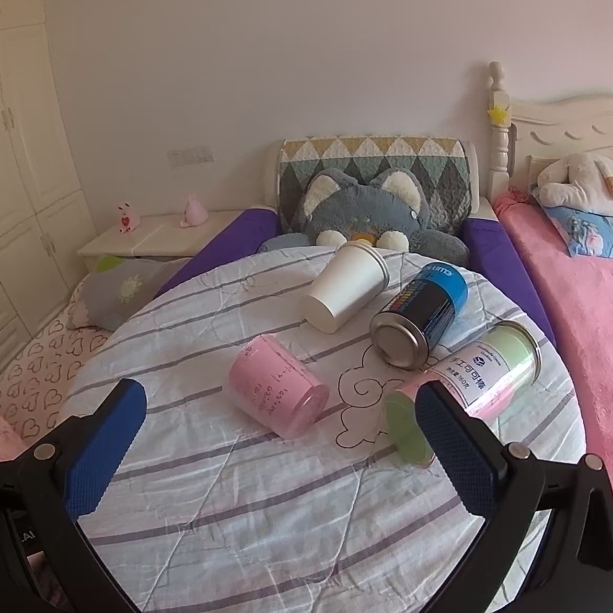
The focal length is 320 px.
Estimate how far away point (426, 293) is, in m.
0.283
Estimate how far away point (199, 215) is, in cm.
138.7
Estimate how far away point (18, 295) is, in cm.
141.2
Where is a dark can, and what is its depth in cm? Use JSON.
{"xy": [414, 321], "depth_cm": 26.0}
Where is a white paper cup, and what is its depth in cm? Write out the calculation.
Position in the image: (356, 274)
Edges: (308, 322), (378, 252)
Size in pixels = sqrt((378 - 308)^2 + (322 - 252)^2) = 99 px
Real size: about 11.1 cm
Distance from the camera = focal length * real size / size in pixels = 320 * 11.1 / 99 = 35.9 cm
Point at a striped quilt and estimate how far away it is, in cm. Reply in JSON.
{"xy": [213, 515], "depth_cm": 19.5}
